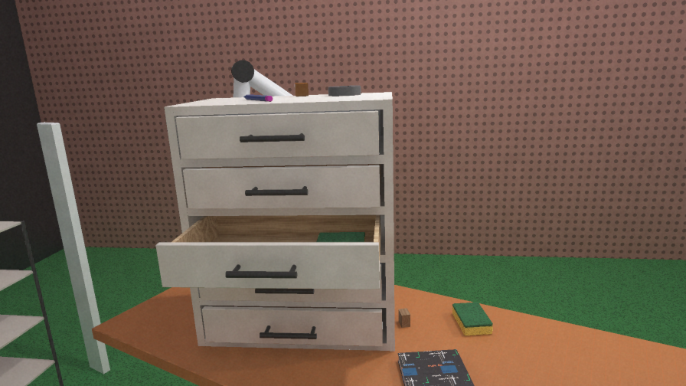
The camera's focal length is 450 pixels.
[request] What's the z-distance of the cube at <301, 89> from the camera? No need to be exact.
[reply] About 39 inches.
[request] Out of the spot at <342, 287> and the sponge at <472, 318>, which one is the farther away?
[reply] The sponge at <472, 318>.
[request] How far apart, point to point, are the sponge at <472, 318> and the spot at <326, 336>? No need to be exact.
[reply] About 13 inches.
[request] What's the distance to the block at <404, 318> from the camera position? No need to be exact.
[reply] About 40 inches.
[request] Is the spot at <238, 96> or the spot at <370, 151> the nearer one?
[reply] The spot at <370, 151>.
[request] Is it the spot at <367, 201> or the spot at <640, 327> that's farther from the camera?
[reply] The spot at <640, 327>.
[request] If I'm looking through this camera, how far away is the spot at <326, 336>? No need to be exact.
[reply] About 36 inches.
